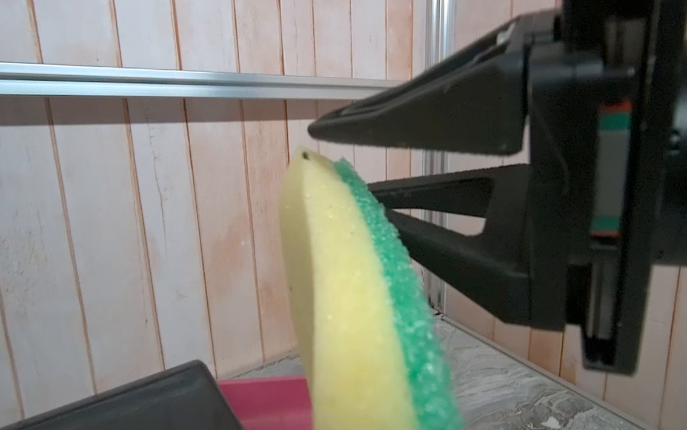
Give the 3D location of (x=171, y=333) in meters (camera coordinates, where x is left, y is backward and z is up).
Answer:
(0.226, -0.577, -0.148)

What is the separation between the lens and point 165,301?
1.860 feet

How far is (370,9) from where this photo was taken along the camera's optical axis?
642 millimetres

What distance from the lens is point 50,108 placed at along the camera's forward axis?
18.72 inches

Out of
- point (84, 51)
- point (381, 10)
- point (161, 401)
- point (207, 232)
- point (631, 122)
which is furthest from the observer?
point (381, 10)

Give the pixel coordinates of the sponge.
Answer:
[358, 333]

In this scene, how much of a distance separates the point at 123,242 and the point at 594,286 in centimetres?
55.1

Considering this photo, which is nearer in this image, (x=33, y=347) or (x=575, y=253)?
(x=575, y=253)

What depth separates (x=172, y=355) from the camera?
22.83 inches

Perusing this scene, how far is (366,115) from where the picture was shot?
11.0cm

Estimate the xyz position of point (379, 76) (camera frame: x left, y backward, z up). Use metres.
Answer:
(-0.063, -0.672, 0.218)

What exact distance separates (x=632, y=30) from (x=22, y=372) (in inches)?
24.66

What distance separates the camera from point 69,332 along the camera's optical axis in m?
0.518

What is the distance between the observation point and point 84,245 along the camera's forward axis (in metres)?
0.512

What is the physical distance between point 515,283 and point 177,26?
546 mm

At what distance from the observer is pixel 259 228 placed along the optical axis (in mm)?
617

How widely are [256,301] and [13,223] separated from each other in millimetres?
295

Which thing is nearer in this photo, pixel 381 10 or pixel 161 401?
pixel 161 401
